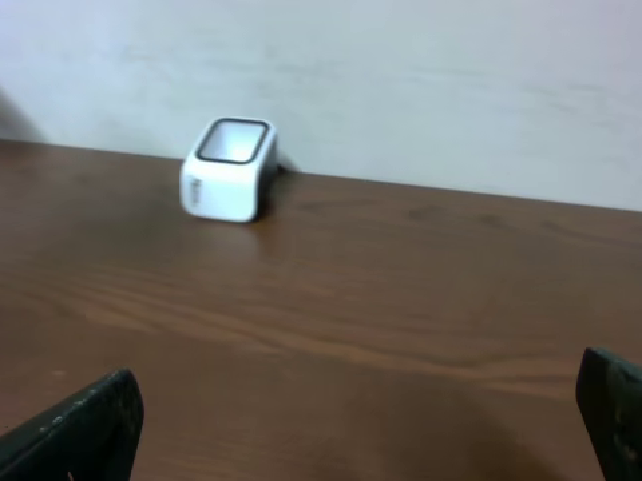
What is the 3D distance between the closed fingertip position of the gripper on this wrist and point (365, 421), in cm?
20.4

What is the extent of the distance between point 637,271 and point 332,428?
37.1cm

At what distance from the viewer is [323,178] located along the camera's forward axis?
0.618m

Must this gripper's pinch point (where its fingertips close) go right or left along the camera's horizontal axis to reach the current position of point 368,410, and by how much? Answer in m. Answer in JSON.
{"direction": "right", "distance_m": 0.026}

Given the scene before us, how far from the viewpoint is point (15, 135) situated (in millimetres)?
719

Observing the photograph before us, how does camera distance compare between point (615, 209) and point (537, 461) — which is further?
point (615, 209)

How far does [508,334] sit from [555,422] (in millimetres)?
83

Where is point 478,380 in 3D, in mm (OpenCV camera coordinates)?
(115, 102, 310)

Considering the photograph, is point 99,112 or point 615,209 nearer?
point 615,209

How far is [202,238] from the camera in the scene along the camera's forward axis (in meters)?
0.472

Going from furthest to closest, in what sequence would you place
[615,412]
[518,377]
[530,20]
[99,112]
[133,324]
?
[99,112] → [530,20] → [133,324] → [518,377] → [615,412]

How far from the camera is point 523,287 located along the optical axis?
0.407 m

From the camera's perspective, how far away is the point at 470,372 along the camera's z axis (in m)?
0.316

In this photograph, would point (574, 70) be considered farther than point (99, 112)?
No

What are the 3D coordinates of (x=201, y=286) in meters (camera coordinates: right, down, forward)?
(-0.108, 0.042, 0.400)

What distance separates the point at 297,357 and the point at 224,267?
0.139 metres

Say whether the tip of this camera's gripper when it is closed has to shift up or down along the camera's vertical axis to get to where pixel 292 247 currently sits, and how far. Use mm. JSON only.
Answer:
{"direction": "up", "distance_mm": 27}

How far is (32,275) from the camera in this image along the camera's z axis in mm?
407

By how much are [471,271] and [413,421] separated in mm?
194

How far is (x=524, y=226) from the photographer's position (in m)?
0.511

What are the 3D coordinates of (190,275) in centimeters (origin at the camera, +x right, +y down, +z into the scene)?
(-12.1, 3.3, 41.2)

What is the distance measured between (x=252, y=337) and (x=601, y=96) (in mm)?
488

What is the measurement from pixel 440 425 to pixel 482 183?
0.392 m

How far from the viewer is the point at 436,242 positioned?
47.5 centimetres

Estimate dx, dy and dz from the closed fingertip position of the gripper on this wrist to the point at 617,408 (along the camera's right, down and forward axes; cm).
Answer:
(5.0, -0.3, -1.7)

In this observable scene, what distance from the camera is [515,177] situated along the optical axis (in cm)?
56.9

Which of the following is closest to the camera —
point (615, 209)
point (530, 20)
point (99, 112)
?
point (530, 20)
